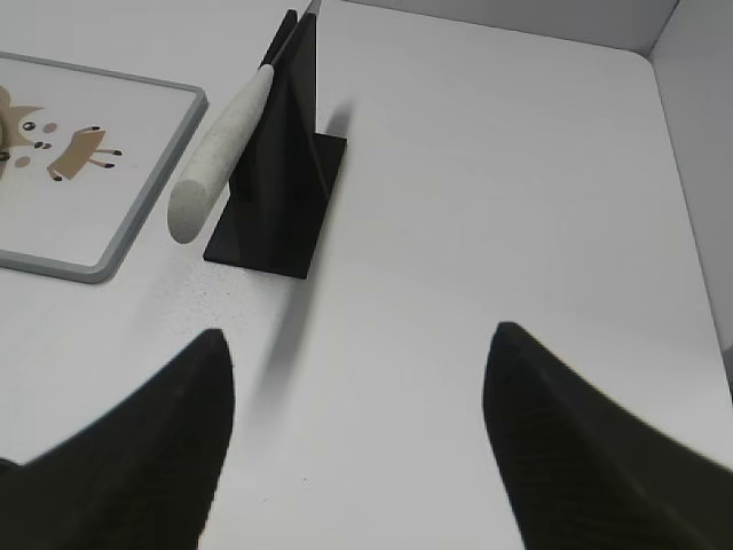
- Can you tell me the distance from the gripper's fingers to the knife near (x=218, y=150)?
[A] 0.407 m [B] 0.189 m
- [B] 0.189 m
